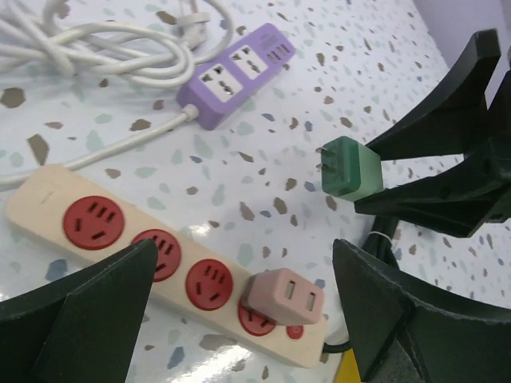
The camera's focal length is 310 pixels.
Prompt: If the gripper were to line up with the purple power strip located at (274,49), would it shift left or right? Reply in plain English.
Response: For alignment with the purple power strip located at (274,49), the direction of travel is right.

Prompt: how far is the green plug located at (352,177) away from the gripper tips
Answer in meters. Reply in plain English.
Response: The green plug located at (352,177) is located 0.112 meters from the end effector's fingertips.

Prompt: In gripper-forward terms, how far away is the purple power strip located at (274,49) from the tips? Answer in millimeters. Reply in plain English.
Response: The fingertips would draw level with the purple power strip located at (274,49) after a forward move of 274 millimeters.

